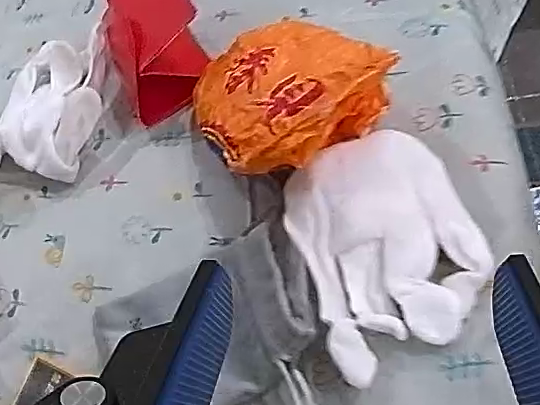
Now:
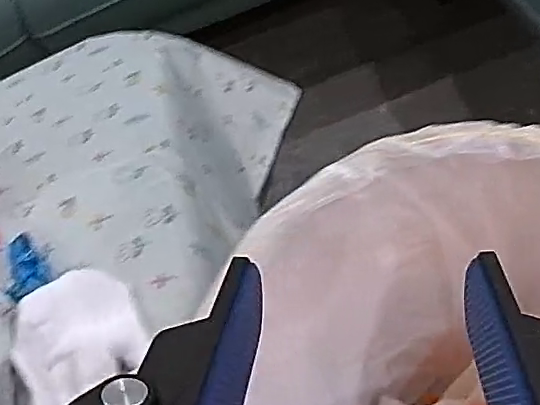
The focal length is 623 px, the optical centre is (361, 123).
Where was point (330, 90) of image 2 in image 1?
out of view
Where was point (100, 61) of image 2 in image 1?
out of view
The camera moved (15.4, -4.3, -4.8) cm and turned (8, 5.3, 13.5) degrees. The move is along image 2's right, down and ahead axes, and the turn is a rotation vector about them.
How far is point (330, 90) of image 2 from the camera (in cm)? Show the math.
Same point in image 1: out of view, so can't triangulate
Depth by eye ≈ 111.1 cm
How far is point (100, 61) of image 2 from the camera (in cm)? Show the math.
Same point in image 1: out of view, so can't triangulate
Depth by eye ≈ 52.9 cm
